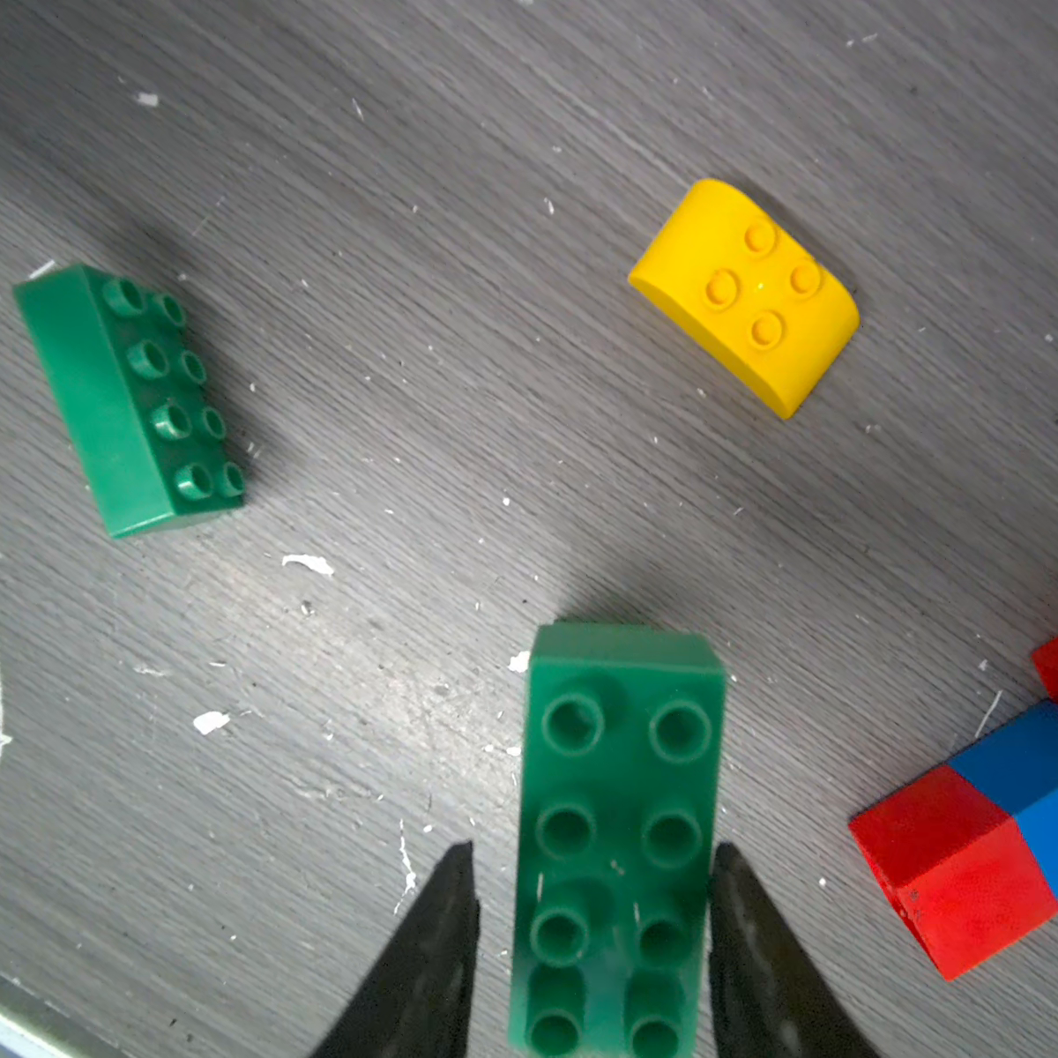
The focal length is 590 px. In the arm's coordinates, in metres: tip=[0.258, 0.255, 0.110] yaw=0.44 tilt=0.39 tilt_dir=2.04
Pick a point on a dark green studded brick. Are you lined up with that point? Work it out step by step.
Dark green studded brick: pixel (619, 806)
Going straight down, the gripper lands at: (608, 871)
Offset right in the image: about 0.001 m
Offset up in the image: about 0.014 m
Image right, in the arm's axes = (cos(yaw), sin(yaw)) = (cos(0.44), sin(0.44)) = (0.905, 0.426)
Image up, in the arm's axes = (-sin(yaw), cos(yaw)) = (-0.426, 0.905)
Move = offset right * image right + offset up * image up = 0.001 * (0.905, 0.426) + 0.014 * (-0.426, 0.905) = (-0.005, 0.013) m
Target = tip + move = (0.258, 0.255) + (-0.005, 0.013) = (0.253, 0.268) m
Length of the move = sqrt((-0.005)^2 + 0.013^2) = 0.014 m
Lined up (within 0.02 m)? 0.014 < 0.02, so yes
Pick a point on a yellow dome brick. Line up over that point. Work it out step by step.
Yellow dome brick: pixel (742, 295)
Going straight down, the gripper lands at: (608, 871)
Offset right in the image: about 0.035 m
Offset up in the image: about 0.106 m
Image right, in the arm's axes = (cos(yaw), sin(yaw)) = (cos(0.44), sin(0.44)) = (0.905, 0.426)
Image up, in the arm's axes = (-sin(yaw), cos(yaw)) = (-0.426, 0.905)
Move = offset right * image right + offset up * image up = 0.035 * (0.905, 0.426) + 0.106 * (-0.426, 0.905) = (-0.013, 0.111) m
Target = tip + move = (0.258, 0.255) + (-0.013, 0.111) = (0.245, 0.366) m
Length of the move = sqrt((-0.013)^2 + 0.111^2) = 0.112 m
Lined up before the move (within 0.02 m)? 0.112 >= 0.02, so no
